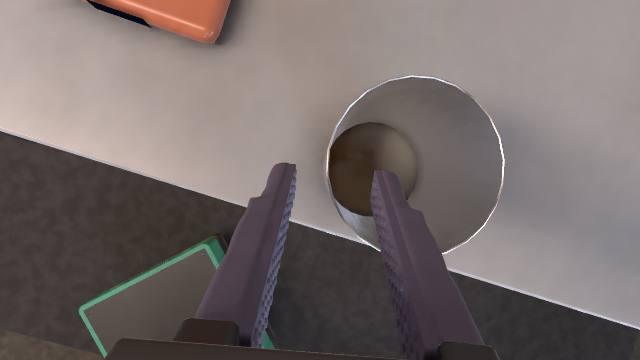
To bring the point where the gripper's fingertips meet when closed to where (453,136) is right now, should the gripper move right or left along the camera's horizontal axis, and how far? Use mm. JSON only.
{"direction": "right", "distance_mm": 79}

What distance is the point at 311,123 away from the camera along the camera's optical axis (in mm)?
321

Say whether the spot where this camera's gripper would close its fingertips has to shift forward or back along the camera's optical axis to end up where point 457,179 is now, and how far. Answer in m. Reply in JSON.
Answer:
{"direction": "forward", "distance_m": 0.053}

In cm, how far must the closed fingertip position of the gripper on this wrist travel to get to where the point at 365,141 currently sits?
11.5

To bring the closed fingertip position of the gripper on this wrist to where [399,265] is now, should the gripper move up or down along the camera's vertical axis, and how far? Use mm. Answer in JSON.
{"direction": "down", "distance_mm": 25}

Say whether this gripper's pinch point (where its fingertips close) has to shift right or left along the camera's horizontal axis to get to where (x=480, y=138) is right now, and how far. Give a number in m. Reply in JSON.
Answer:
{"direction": "right", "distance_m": 0.085}

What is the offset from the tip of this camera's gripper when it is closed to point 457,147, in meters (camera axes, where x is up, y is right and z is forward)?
(0.022, 0.082, 0.050)

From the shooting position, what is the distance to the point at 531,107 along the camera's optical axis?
0.34m

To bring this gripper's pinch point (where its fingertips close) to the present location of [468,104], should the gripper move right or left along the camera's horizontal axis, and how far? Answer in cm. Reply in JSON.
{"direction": "right", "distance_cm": 7.4}

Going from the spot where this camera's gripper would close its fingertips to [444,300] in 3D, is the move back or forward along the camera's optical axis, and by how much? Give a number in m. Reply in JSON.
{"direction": "back", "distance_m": 0.081}

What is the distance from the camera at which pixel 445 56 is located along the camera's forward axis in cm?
33.1

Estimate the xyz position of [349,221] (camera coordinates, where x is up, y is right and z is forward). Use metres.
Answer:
(-0.024, 0.017, 0.196)

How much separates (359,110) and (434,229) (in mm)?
88

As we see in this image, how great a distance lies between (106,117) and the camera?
305 millimetres

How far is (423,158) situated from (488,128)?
0.278 feet

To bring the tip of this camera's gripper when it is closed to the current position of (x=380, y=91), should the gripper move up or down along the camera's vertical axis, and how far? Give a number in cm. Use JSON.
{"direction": "up", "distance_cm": 5.1}

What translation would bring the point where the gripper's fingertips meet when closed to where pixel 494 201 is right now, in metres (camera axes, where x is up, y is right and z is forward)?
(-0.010, 0.086, 0.013)

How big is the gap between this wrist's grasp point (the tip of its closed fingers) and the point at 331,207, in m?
0.16

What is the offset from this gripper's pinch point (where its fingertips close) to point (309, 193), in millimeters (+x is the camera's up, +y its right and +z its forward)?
(-12, -17, 154)

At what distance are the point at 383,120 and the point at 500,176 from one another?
108 millimetres
